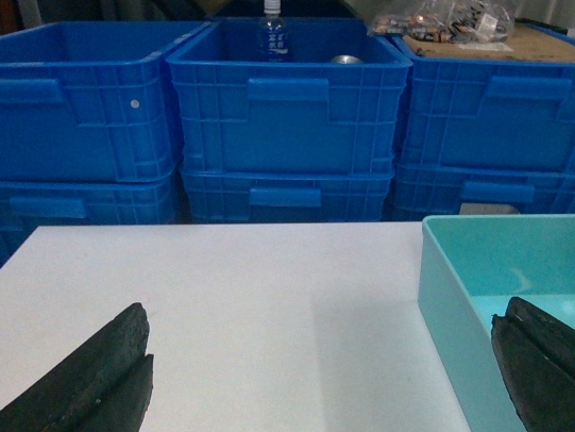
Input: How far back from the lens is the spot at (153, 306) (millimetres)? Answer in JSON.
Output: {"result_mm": 464}
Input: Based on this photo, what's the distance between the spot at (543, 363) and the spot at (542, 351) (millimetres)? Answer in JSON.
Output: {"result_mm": 2}
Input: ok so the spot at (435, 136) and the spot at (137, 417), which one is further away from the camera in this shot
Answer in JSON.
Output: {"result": "spot at (435, 136)"}
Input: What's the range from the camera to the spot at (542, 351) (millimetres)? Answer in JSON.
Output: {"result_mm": 85}
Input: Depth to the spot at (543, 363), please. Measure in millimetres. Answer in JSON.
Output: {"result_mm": 83}
